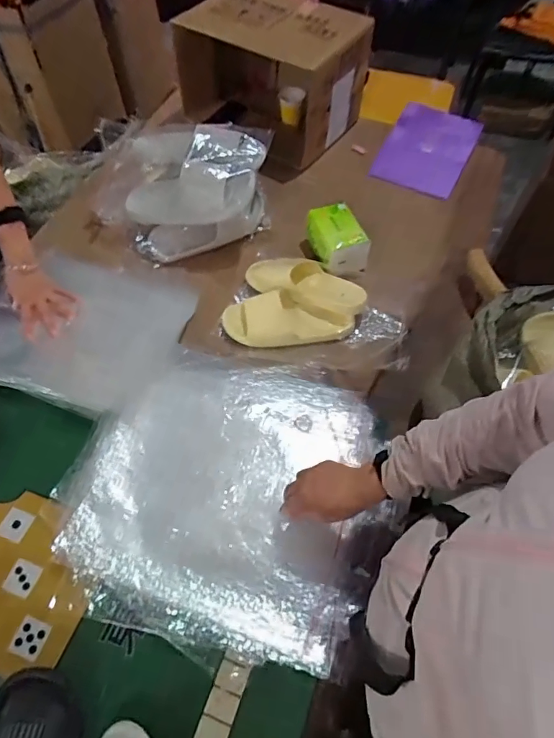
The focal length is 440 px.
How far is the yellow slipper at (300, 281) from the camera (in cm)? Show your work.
Edges: (247, 269), (367, 300)
Real span across the line of sight ≈ 25.1 cm
Span in the image = √((367 − 247)² + (300 − 269)²) = 124 px
Depth = focal length × real span / span in the image = 440 × 25.1 / 124 = 89.1 cm
